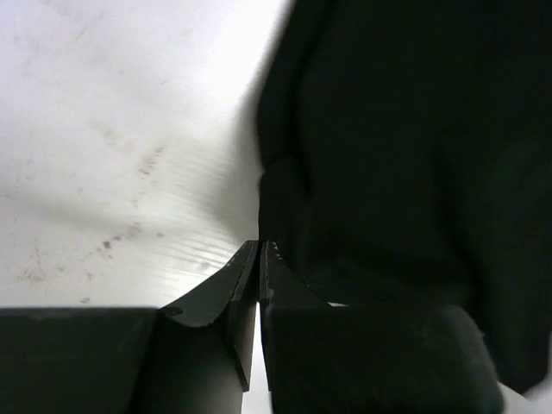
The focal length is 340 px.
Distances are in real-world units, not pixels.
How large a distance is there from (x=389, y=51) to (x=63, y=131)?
0.600ft

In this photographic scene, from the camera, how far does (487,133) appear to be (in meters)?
0.231

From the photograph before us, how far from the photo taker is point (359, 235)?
0.728 ft

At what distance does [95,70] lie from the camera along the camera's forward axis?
0.155m

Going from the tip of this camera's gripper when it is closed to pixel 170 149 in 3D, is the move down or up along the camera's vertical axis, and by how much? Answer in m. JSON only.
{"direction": "up", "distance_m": 0.049}

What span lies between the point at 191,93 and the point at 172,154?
0.107ft

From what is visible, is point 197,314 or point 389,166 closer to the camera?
point 197,314

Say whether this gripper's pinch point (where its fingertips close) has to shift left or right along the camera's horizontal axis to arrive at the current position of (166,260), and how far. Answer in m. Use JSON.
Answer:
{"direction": "left", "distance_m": 0.053}

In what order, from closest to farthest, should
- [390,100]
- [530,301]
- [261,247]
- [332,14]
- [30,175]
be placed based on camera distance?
[261,247]
[30,175]
[332,14]
[390,100]
[530,301]

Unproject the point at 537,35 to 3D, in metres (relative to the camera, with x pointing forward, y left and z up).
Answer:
(0.225, -0.181, 0.118)

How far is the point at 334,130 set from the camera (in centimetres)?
20.1

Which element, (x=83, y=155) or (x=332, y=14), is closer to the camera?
(x=83, y=155)

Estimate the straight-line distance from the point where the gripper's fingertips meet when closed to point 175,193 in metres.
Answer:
0.061

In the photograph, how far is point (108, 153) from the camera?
0.542ft

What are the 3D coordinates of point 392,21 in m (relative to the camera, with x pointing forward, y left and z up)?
(0.194, -0.072, 0.111)

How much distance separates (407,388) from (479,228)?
260 millimetres

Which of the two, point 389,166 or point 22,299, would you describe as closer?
point 22,299

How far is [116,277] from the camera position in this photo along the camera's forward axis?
0.596 feet

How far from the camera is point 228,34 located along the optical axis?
0.555ft

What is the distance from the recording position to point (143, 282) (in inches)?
7.37

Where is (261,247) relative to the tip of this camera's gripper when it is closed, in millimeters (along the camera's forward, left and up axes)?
(-14, -2, 2)

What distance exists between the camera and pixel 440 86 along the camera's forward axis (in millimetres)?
214

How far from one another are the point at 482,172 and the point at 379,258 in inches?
3.81

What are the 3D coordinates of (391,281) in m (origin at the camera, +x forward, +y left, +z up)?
(0.237, -0.086, -0.049)

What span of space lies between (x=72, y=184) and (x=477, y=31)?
254 millimetres

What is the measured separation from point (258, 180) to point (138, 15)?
99 millimetres

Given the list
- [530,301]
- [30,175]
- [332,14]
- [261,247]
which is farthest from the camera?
[530,301]
